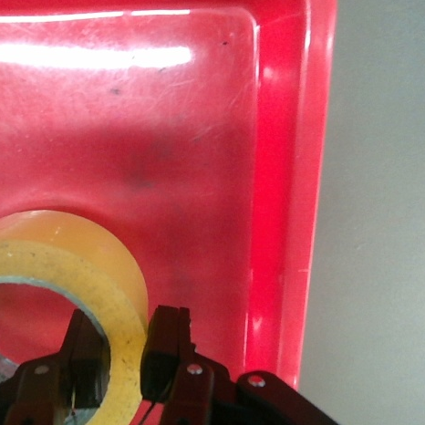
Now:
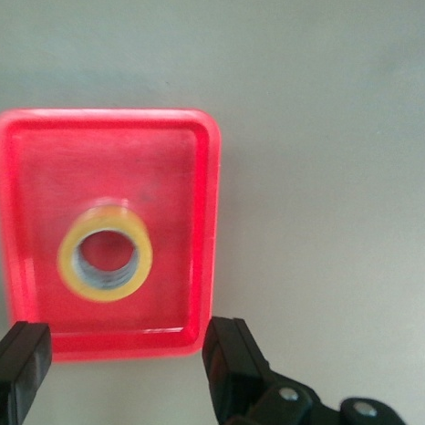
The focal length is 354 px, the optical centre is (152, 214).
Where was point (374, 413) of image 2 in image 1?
on the gripper
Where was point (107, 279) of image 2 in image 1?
hidden
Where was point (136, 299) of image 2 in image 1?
hidden
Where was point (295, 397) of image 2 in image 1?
on the gripper
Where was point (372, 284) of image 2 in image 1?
out of view
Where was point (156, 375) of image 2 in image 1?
out of view
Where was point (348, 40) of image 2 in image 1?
out of view
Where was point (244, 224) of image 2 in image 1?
[360, 235]
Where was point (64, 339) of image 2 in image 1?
out of view
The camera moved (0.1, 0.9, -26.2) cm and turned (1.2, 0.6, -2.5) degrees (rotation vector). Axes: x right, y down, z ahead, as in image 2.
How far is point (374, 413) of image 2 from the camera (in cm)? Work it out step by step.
Match in image 1: it moves with the camera, so can't triangulate
Depth by eye ≈ 10.5 cm
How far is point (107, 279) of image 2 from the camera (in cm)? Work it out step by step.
Match in image 1: hidden, so can't triangulate
Depth by eye ≈ 46.2 cm
